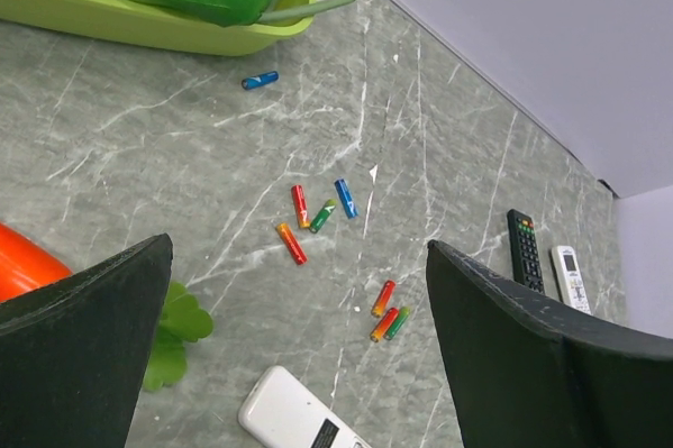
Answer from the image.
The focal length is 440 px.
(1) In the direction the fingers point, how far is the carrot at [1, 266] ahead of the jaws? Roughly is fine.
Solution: Close to 5 cm.
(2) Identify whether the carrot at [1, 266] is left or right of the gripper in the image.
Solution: The answer is left.
